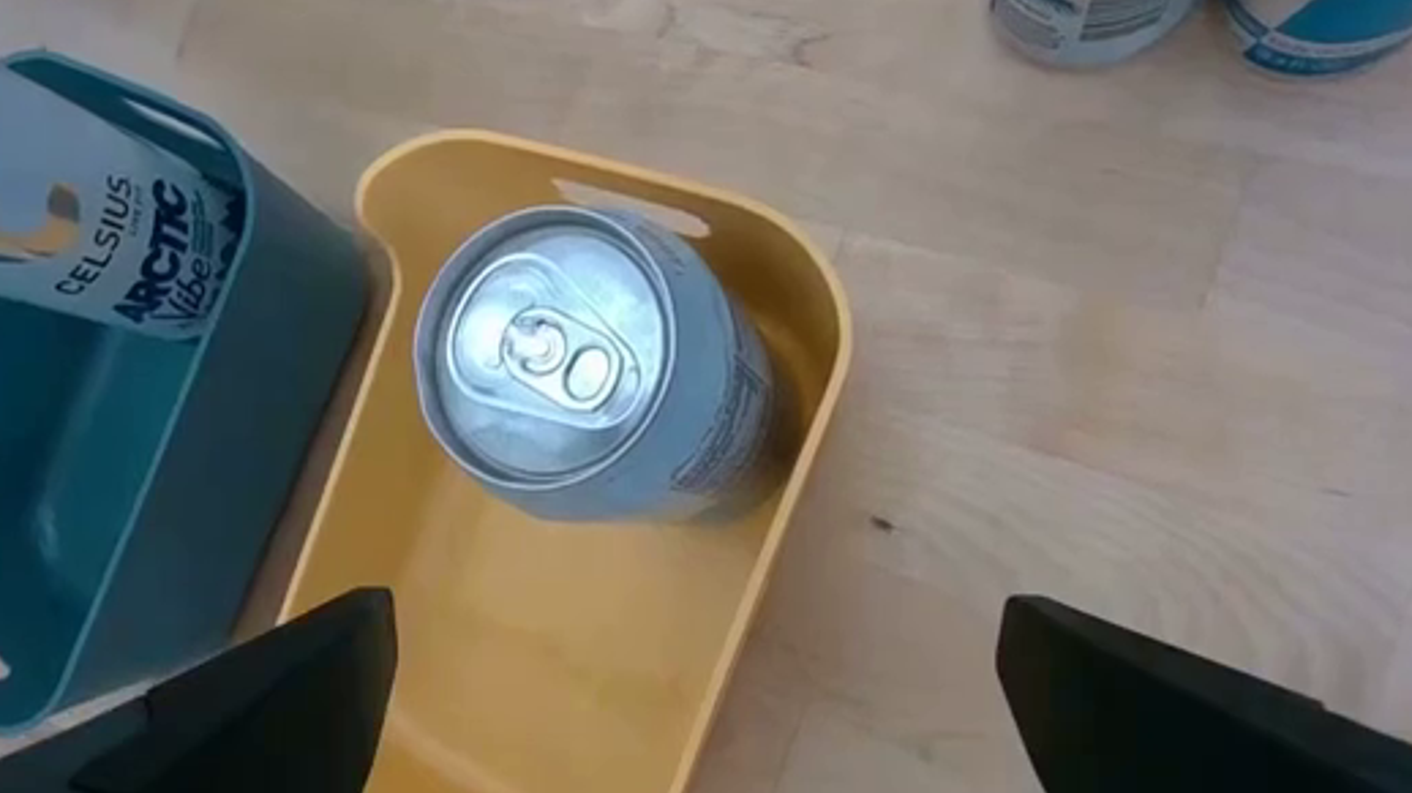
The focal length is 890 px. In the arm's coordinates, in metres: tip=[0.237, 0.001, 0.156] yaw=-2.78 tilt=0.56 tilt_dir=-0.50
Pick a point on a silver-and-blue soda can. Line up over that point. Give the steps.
Silver-and-blue soda can: at (1078, 14)
Where the gripper would land: (866, 558)
Gap right in the picture ≈ 0.059 m
Gap up in the picture ≈ 0.142 m
Picture right, in the arm's axes = (cos(yaw), sin(yaw)) = (cos(-2.78), sin(-2.78)) = (-0.935, -0.354)
Picture up, in the arm's axes = (-sin(yaw), cos(yaw)) = (0.354, -0.935)
Move = gap right × picture right + gap up × picture up = 0.059 × (-0.935, -0.354) + 0.142 × (0.354, -0.935) = (-0.005, -0.154) m
New position = tip + move = (0.237, 0.001) + (-0.005, -0.154) = (0.232, -0.153) m
Length of the move = √((-0.005)² + (-0.154)²) = 0.154 m
Already lined up (within 0.02 m)? 0.154 ≥ 0.02, so no
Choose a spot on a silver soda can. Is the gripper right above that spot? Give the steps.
Silver soda can: at (592, 366)
Where the gripper would land: (866, 558)
Gap right in the picture ≈ -0.035 m
Gap up in the picture ≈ 0.041 m
Picture right, in the arm's axes = (cos(yaw), sin(yaw)) = (cos(-2.78), sin(-2.78)) = (-0.935, -0.354)
Picture up, in the arm's axes = (-sin(yaw), cos(yaw)) = (0.354, -0.935)
Move = gap right × picture right + gap up × picture up = -0.035 × (-0.935, -0.354) + 0.041 × (0.354, -0.935) = (0.047, -0.026) m
New position = tip + move = (0.237, 0.001) + (0.047, -0.026) = (0.284, -0.025) m
Length of the move = √(0.047² + (-0.026)²) = 0.054 m
Lined up (within 0.02 m)? 0.054 ≥ 0.02, so no
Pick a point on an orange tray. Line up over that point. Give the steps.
Orange tray: at (573, 622)
Where the gripper would land: (866, 558)
Gap right in the picture ≈ -0.093 m
Gap up in the picture ≈ -0.023 m
Picture right, in the arm's axes = (cos(yaw), sin(yaw)) = (cos(-2.78), sin(-2.78)) = (-0.935, -0.354)
Picture up, in the arm's axes = (-sin(yaw), cos(yaw)) = (0.354, -0.935)
Move = gap right × picture right + gap up × picture up = -0.093 × (-0.935, -0.354) + (-0.023) × (0.354, -0.935) = (0.079, 0.054) m
New position = tip + move = (0.237, 0.001) + (0.079, 0.054) = (0.316, 0.055) m
Length of the move = √(0.079² + 0.054²) = 0.096 m
Already lined up (within 0.02 m)? 0.096 ≥ 0.02, so no
